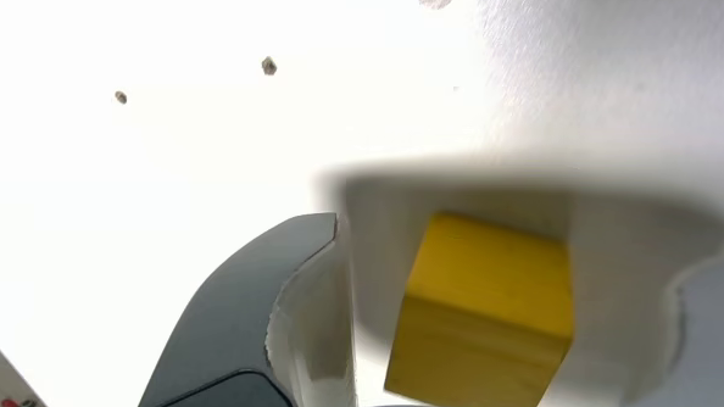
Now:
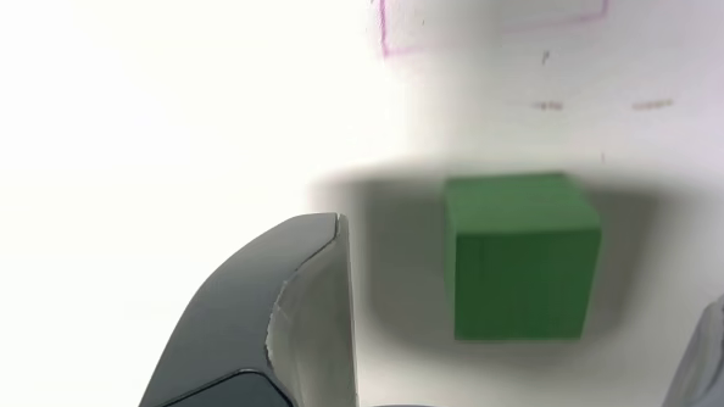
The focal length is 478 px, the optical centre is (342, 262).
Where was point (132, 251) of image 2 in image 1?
out of view
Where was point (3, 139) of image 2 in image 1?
out of view
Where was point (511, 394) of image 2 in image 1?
out of view
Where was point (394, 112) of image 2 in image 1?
out of view
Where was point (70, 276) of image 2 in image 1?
out of view
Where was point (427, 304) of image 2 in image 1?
out of view
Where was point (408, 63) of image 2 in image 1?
out of view
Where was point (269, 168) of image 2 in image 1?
out of view
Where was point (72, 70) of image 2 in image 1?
out of view
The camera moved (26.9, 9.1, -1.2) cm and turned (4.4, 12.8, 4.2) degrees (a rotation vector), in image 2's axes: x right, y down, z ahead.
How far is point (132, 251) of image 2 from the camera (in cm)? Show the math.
Match in image 1: out of view, so can't triangulate
Depth ~ 19.6 cm
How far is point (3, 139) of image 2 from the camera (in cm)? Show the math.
Match in image 1: out of view, so can't triangulate
Depth ~ 17.4 cm
